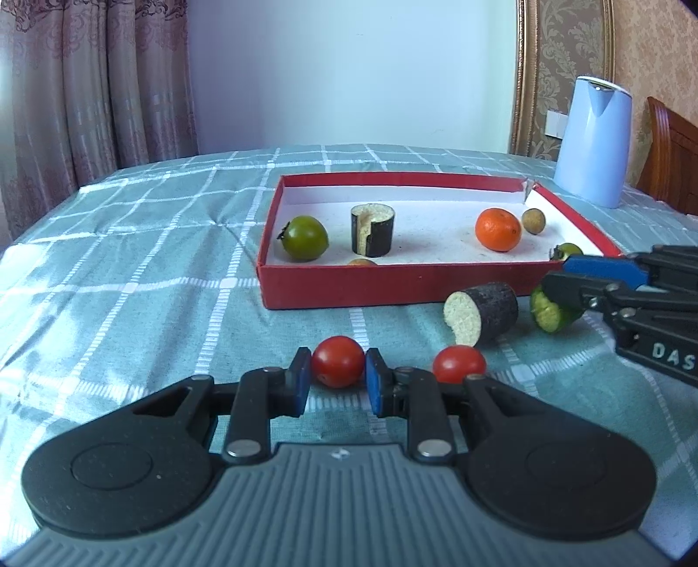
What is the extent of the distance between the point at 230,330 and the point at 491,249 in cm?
23.4

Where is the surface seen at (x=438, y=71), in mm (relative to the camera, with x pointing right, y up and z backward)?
(346, 718, -940)

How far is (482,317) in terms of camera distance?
166 millimetres

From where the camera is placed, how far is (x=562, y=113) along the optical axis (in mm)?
827

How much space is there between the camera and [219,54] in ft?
3.281

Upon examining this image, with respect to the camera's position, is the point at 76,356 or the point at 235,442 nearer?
the point at 235,442

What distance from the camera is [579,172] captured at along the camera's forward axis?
1.487ft

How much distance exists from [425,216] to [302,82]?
989 mm

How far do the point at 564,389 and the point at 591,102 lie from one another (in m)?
0.537

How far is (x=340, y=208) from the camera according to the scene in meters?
0.349

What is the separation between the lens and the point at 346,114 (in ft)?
3.584

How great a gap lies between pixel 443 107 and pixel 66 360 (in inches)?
47.80

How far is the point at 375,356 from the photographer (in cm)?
13.2

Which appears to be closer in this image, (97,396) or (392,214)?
(97,396)

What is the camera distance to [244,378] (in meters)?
0.096

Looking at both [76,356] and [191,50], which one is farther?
[191,50]

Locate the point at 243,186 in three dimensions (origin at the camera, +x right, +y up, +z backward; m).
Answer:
(-0.132, 0.124, -0.424)

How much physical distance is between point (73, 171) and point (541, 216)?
1045mm

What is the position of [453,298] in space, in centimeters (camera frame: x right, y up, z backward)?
(6.9, -1.3, -18.9)

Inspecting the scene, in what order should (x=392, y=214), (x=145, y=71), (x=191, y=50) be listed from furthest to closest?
(x=191, y=50) → (x=145, y=71) → (x=392, y=214)

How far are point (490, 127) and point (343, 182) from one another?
956 mm

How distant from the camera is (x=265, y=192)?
1.327 ft

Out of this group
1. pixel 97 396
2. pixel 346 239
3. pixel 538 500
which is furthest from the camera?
pixel 346 239
